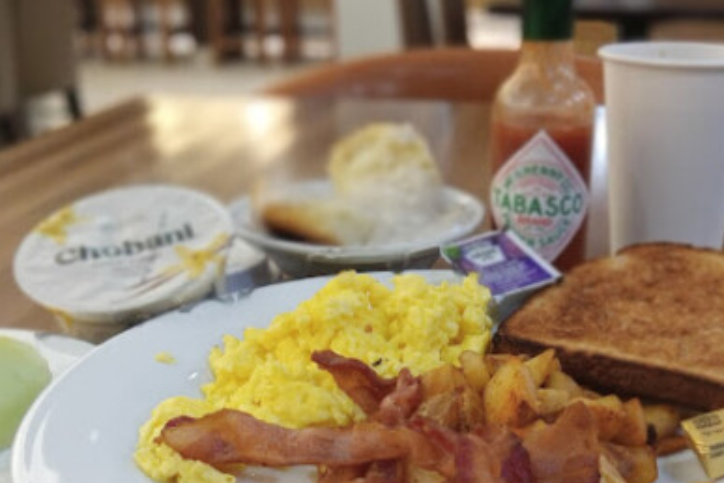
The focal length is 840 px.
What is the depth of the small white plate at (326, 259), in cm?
41.1
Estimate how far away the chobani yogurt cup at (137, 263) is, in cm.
39.0
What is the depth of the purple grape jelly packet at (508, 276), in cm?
37.0
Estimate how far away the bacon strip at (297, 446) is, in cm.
24.9
